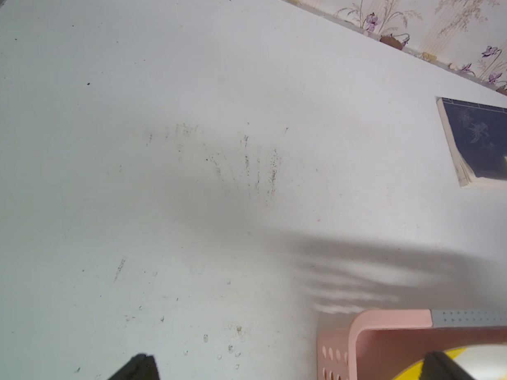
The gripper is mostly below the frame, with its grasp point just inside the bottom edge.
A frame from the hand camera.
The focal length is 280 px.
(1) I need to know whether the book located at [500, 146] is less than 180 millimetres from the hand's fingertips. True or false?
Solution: False
